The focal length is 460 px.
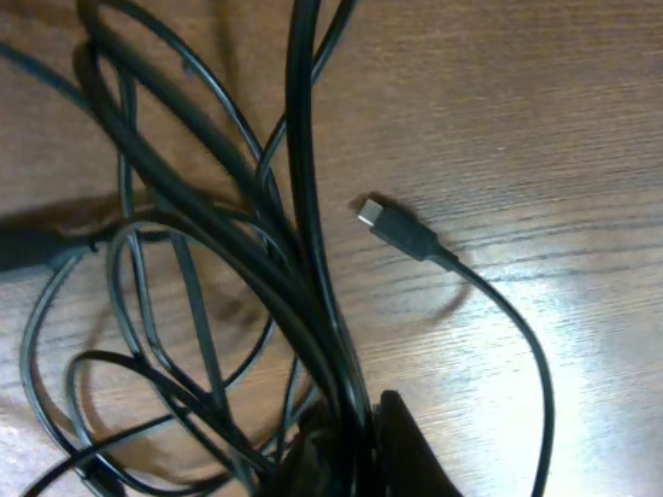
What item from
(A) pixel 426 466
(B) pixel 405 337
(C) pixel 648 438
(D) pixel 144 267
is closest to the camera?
(A) pixel 426 466

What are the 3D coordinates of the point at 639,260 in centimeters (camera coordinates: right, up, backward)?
(14.3, -0.6, -20.0)

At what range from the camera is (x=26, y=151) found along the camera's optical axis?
5.73 inches

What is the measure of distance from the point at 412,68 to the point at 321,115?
3.4cm

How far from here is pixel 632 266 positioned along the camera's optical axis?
20.1cm

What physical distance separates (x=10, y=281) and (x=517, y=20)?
18.9cm

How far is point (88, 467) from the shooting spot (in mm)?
194

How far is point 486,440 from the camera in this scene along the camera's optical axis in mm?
232

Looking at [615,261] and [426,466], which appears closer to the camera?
[426,466]

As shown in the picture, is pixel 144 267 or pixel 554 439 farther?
pixel 554 439

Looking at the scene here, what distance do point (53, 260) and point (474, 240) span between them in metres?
0.148

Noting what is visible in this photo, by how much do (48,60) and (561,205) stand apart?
183mm

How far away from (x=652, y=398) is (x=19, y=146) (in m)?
0.312

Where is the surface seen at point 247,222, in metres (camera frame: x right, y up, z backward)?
(-0.028, 0.009, -0.158)

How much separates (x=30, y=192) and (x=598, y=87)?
0.198 m

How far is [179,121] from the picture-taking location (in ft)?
0.483

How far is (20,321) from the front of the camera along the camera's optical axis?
16.7 cm

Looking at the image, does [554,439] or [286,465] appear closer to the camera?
[286,465]

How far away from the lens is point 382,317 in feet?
0.624

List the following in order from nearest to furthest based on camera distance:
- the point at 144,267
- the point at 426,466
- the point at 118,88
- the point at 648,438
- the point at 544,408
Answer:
the point at 426,466, the point at 118,88, the point at 144,267, the point at 544,408, the point at 648,438

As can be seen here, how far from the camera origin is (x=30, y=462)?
0.192 meters

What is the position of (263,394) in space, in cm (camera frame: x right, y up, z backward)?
(-2.8, -6.1, -19.7)

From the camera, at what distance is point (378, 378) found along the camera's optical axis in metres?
0.203
